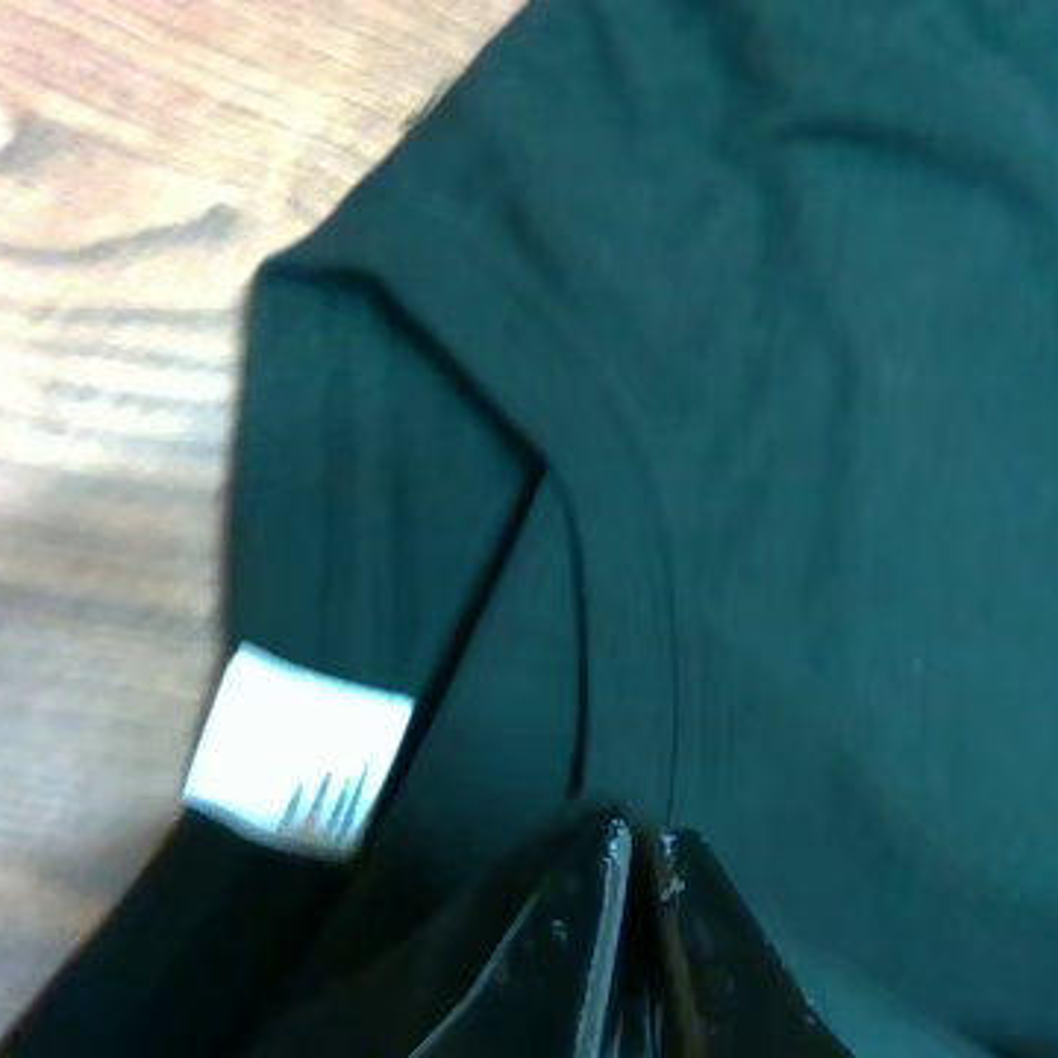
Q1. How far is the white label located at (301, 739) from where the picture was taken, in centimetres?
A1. Roughly 17.1 cm.

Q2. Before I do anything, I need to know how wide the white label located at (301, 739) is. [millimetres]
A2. Approximately 32 mm.

